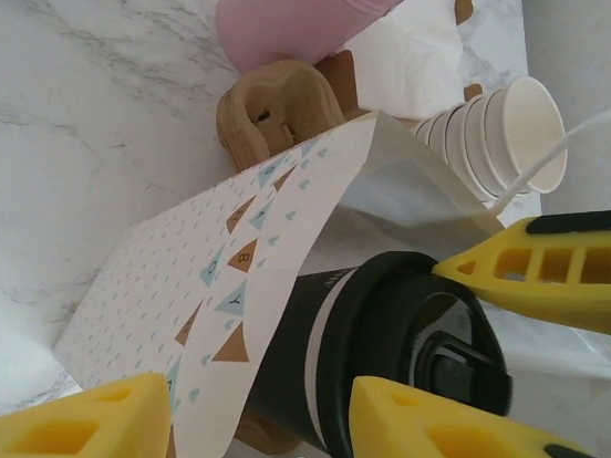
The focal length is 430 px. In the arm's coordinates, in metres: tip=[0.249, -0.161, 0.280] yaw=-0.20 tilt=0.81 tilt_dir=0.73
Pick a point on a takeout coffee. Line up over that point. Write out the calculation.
Takeout coffee: pixel (403, 353)
Where the gripper would land: (223, 385)
Gap right in the picture ≈ 0.053 m
Gap up in the picture ≈ 0.008 m
Picture right, in the arm's axes = (cos(yaw), sin(yaw)) = (cos(-0.20), sin(-0.20)) = (0.980, -0.199)
Picture up, in the arm's axes = (-sin(yaw), cos(yaw)) = (0.199, 0.980)
Move = gap right × picture right + gap up × picture up = 0.053 × (0.980, -0.199) + 0.008 × (0.199, 0.980) = (0.054, -0.003) m
Target = tip + move = (0.249, -0.161) + (0.054, -0.003) = (0.303, -0.164) m
Length of the move = √(0.054² + (-0.003)²) = 0.054 m
Already lined up (within 0.02 m)? 0.054 ≥ 0.02, so no
